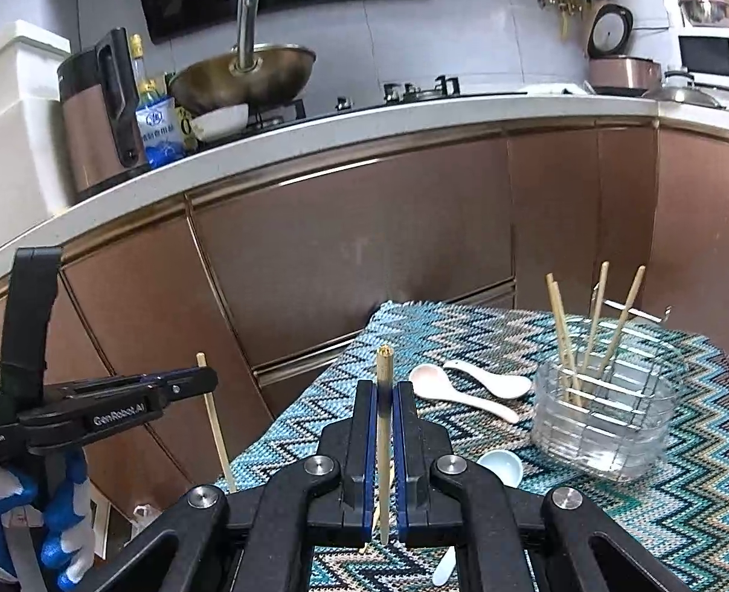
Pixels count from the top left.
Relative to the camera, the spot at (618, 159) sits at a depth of 72.6 centimeters.
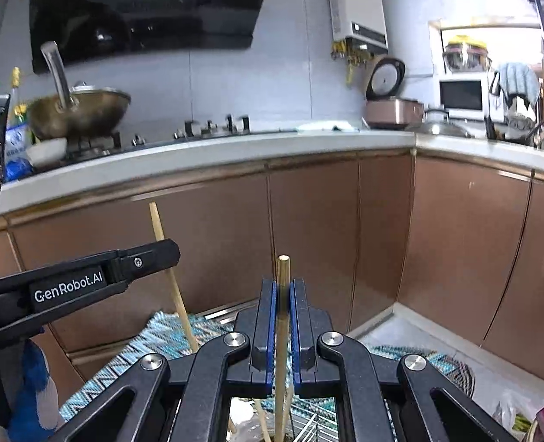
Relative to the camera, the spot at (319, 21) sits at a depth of 109.6 centimeters.
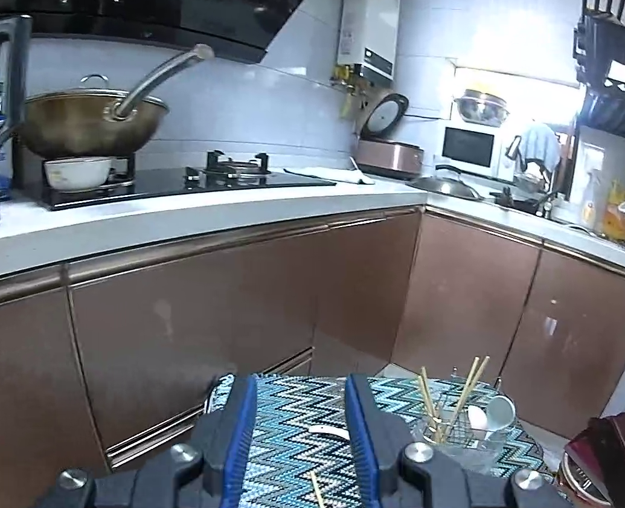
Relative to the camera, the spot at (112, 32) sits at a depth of 72.8 centimeters.
